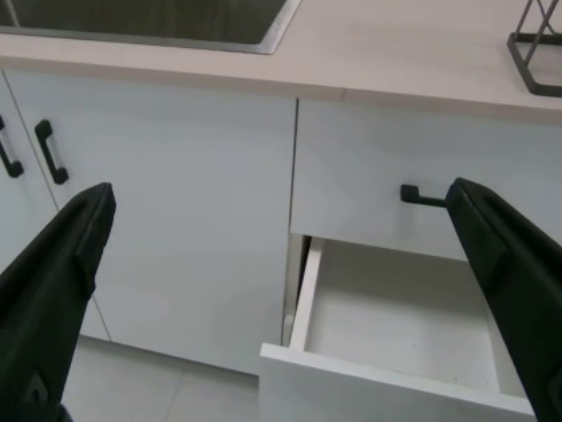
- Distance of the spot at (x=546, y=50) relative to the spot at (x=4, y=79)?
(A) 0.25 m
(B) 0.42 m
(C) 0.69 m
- C
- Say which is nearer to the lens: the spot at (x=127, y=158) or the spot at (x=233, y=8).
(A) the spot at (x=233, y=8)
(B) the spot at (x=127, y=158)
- B
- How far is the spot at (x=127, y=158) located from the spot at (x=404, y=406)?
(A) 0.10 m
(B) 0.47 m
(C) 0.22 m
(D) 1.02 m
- B
